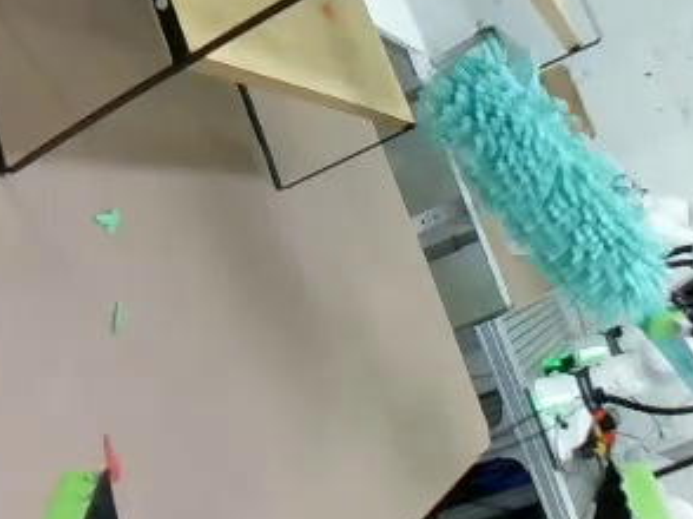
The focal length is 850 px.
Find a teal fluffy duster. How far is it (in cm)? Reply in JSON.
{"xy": [557, 192], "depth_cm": 67.8}
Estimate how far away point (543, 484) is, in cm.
206.6
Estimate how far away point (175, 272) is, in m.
0.663
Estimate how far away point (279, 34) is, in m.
0.594
